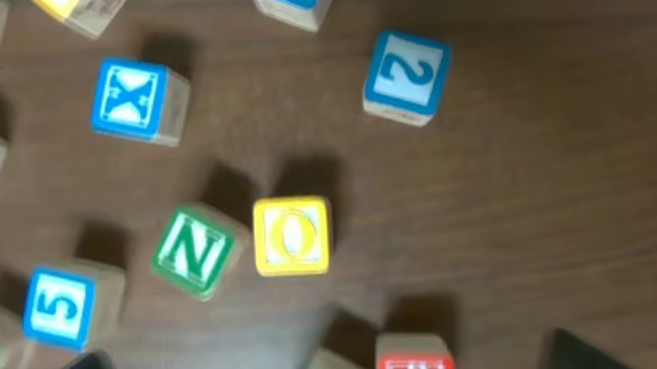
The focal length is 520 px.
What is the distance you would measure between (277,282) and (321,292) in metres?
0.02

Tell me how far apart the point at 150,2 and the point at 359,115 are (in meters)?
0.12

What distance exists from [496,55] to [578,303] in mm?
120

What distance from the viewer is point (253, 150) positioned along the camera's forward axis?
0.25 meters

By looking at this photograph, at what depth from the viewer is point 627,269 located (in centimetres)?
24.0

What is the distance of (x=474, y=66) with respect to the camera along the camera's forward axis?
0.25m

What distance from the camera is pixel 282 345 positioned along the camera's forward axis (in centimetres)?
24.8

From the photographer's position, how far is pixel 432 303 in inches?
9.61

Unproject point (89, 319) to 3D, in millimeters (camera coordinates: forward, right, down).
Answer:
(223, -105, 59)

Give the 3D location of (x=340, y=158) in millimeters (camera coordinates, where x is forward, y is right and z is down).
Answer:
(249, 6, -12)

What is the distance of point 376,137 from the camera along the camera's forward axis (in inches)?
9.78

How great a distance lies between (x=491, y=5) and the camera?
0.810 ft

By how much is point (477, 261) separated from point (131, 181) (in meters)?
0.17

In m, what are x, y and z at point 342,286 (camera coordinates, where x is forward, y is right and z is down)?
(0.247, 0.006, 0.048)

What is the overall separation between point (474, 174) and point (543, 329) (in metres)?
0.08

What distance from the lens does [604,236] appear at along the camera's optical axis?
24.1cm

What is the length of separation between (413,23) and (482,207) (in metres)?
0.09

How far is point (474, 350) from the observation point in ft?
0.80
